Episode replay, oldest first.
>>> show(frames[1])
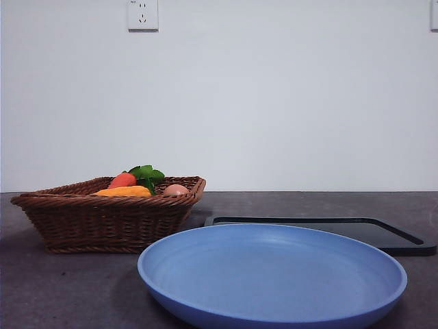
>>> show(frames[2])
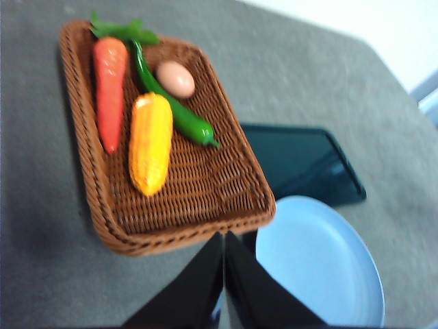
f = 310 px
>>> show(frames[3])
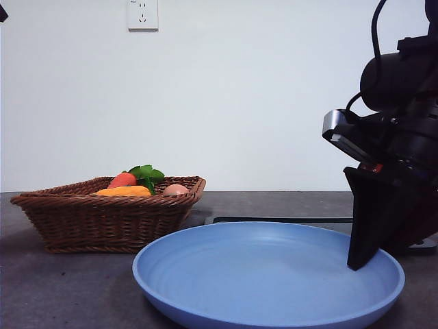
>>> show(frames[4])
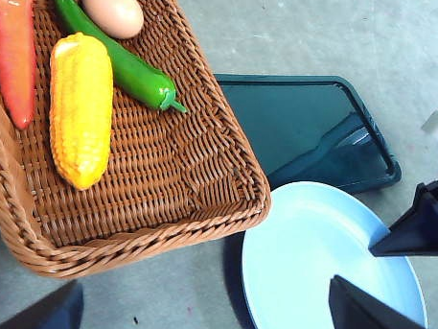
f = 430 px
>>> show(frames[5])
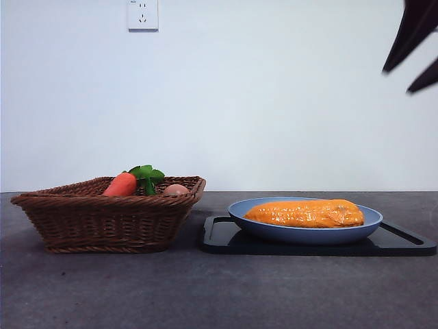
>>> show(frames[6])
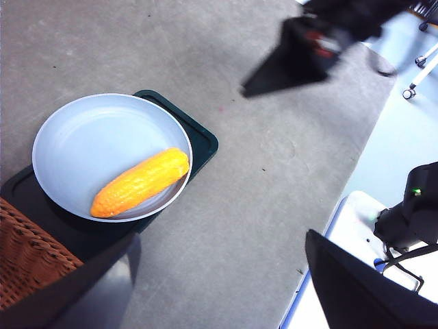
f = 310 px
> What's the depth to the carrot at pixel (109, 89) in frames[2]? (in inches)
14.0 inches
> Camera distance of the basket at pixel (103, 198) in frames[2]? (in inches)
10.5 inches
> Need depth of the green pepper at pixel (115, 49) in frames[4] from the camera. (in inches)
15.0 inches
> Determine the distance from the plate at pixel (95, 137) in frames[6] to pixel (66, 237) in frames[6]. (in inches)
5.9 inches
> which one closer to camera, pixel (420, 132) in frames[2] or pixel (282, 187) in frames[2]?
pixel (282, 187) in frames[2]
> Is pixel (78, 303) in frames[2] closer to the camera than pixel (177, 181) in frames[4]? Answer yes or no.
yes
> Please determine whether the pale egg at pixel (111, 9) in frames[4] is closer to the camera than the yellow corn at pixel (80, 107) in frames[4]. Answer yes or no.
no
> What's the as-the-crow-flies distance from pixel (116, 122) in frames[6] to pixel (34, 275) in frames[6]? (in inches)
9.4 inches
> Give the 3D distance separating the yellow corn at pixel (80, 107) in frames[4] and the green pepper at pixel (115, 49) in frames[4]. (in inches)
3.8 inches
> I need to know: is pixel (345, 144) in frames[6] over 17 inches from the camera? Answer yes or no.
yes
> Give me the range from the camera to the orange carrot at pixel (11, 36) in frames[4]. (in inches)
12.8 inches
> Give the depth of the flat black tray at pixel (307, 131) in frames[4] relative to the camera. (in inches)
20.2 inches
